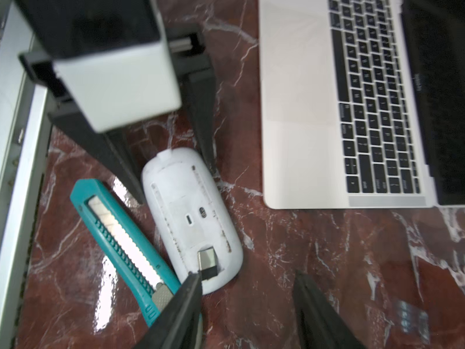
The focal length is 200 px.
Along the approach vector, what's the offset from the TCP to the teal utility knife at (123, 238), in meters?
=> Around 0.055 meters.
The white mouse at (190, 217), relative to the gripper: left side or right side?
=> Left.
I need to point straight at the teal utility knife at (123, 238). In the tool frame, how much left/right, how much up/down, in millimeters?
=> 100 millimeters to the left, then 28 millimeters down.
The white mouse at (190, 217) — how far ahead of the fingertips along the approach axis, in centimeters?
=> Around 6.0 centimeters.
